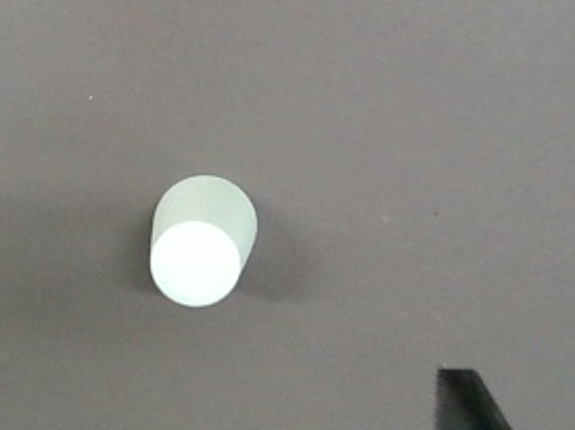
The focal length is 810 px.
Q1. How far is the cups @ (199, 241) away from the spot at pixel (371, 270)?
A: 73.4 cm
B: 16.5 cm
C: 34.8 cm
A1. B

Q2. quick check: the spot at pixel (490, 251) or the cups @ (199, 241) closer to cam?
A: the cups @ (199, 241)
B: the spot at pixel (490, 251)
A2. A

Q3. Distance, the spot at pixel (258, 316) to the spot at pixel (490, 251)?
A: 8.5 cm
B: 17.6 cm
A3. B

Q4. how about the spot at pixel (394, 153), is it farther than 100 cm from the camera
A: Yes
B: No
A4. B

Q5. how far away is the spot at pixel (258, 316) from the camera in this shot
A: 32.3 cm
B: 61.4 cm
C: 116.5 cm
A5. B

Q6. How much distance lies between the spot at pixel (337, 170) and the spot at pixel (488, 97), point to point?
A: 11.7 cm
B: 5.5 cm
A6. A

